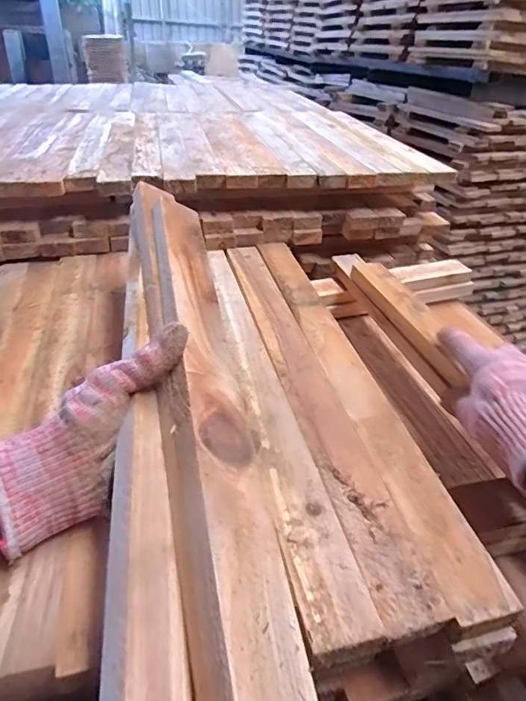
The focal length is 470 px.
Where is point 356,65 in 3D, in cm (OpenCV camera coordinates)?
(50.1, -152.0, 242.1)

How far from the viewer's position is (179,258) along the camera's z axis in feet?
1.293

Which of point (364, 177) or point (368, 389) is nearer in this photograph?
point (368, 389)

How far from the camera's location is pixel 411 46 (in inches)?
76.05

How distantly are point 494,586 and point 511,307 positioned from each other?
2.161 metres

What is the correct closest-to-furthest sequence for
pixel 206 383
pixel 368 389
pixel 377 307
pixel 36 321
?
pixel 206 383, pixel 368 389, pixel 36 321, pixel 377 307

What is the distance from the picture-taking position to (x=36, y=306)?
52.2cm

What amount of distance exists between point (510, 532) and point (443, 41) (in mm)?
1995

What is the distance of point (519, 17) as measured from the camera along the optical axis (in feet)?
5.017

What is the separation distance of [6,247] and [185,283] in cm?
35.5

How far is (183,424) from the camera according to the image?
0.945 ft

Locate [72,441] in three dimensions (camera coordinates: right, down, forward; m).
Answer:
(-0.113, 0.053, 0.286)

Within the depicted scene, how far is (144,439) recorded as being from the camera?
0.970 ft

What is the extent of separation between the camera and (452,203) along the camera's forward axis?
71.16 inches

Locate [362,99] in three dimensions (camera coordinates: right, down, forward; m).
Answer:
(0.505, -1.280, 2.322)

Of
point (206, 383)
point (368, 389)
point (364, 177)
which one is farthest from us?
point (364, 177)

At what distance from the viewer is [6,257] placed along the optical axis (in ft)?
1.975

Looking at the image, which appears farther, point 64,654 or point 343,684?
point 343,684

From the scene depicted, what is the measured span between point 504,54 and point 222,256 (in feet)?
5.163

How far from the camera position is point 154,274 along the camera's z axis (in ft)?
1.299

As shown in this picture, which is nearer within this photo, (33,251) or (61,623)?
(61,623)

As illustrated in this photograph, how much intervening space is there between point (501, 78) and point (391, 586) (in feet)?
6.134

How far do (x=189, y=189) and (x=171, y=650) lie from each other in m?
0.523
